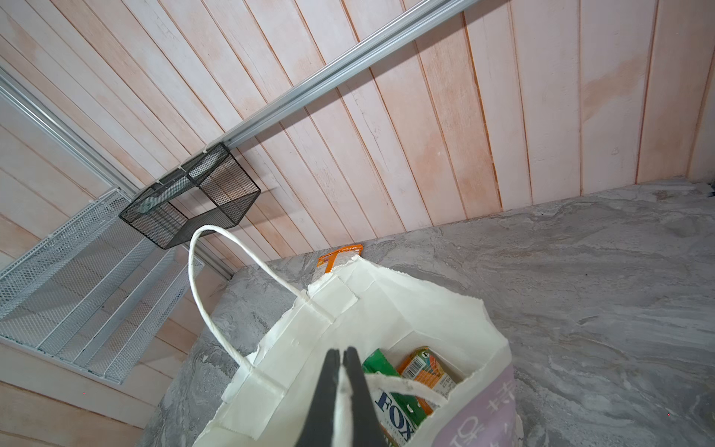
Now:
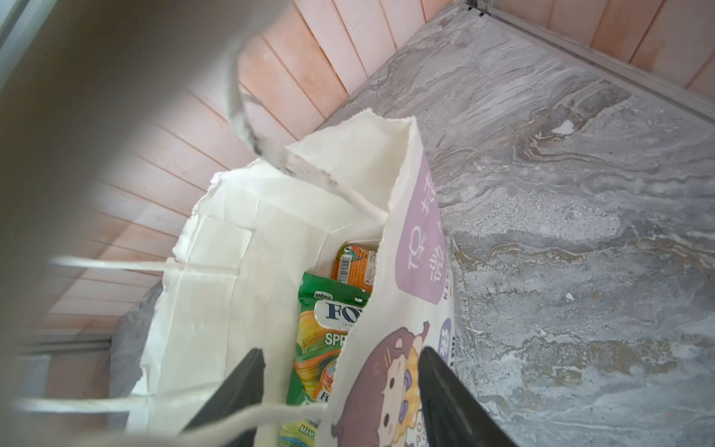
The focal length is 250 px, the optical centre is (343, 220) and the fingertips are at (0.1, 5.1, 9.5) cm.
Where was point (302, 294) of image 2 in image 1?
[367, 365]
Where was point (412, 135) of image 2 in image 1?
[495, 355]
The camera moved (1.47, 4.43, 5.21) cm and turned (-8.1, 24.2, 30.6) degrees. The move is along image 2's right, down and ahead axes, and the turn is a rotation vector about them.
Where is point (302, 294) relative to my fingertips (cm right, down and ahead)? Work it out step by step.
Match in image 1: (367, 365)
Lens distortion: small, but non-square pixels can throw off triangulation
Depth by eye ≈ 25.8 cm
Right of the camera ≈ -4.2 cm
Down from the camera ≈ 7.1 cm
From the fingertips = (right, down, depth) - fingertips = (-4.2, 7.1, 25.8) - (0.1, 5.1, 9.5) = (-4.3, 2.0, 16.3) cm
Between the fingers? no
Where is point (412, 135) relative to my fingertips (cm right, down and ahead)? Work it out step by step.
Match in image 1: (495, 355)
Lens distortion: small, but non-square pixels can throw off triangulation
Depth by eye ≈ 11.7 cm
Right of the camera ≈ 3.2 cm
Down from the camera ≈ -3.7 cm
From the fingertips = (right, down, depth) - fingertips = (3.2, -3.7, 11.7) - (0.1, 5.1, 9.5) = (3.1, -8.8, 2.2) cm
Between the fingers? no
